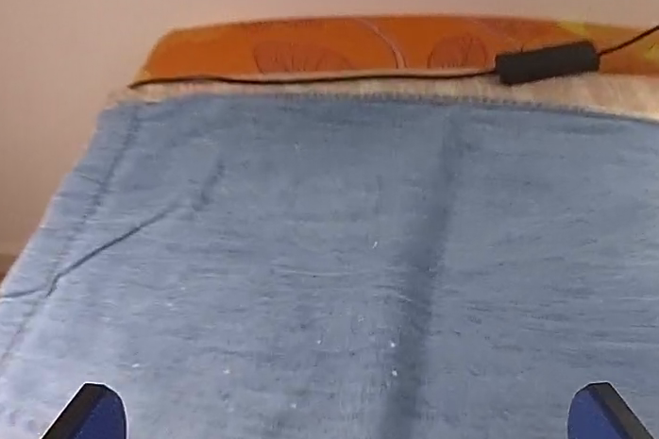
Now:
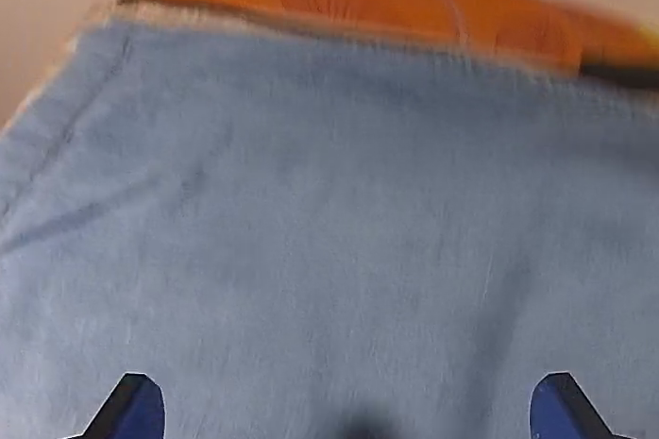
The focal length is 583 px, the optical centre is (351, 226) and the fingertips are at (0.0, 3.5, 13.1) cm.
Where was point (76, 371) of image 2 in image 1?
[135, 335]
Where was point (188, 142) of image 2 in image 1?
[194, 178]
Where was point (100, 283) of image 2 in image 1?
[145, 277]
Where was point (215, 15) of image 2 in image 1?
[205, 84]
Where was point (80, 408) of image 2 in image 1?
[138, 360]
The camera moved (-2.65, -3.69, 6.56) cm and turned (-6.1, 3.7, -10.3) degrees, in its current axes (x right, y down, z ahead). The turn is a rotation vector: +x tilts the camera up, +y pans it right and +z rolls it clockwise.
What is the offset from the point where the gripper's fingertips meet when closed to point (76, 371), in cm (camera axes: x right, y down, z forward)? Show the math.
Match in image 1: (135, 335)
Lens distortion: large, but it mostly cancels out here
Without the rotation = (135, 335) rotated by (6.1, -3.7, 10.3) degrees = (83, 230)
Parallax in y = 230 − 371 = -141 px
Pixels from centre = 230 − 226 = 4 px
Depth = (focal length × move down − pixels from centre × move ahead) / parallax = (583 × (-3.69) − 4 × 6.56) / (-141) = (-2151.27 − 26.24) / (-141) = -2177.51 / (-141) = 15.4 cm
Right of the camera ≈ -8.0 cm
Down from the camera ≈ 4.3 cm
From the fingertips = (right, down, depth) − fingertips = (-8.0, 4.3, 15.4) − (0.0, 3.5, 13.1) = (-8.0, 0.8, 2.3) cm
Is that point where the fingertips would close? no
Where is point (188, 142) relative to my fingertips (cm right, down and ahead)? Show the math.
Match in image 1: (194, 178)
Lens distortion: small
Without the rotation = (194, 178) rotated by (6.1, -3.7, 10.3) degrees = (167, 81)
Parallax in y = 81 − 142 = -61 px
Pixels from centre = 81 − 226 = -145 px
Depth = (focal length × move down − pixels from centre × move ahead) / parallax = (583 × (-3.69) − (-145) × 6.56) / (-61) = (-2151.27 − (-951.2)) / (-61) = -1200.07 / (-61) = 19.7 cm
Right of the camera ≈ -5.7 cm
Down from the camera ≈ -3.0 cm
From the fingertips = (right, down, depth) − fingertips = (-5.7, -3.0, 19.7) − (0.0, 3.5, 13.1) = (-5.7, -6.5, 6.6) cm
Is that point where the fingertips would close? no
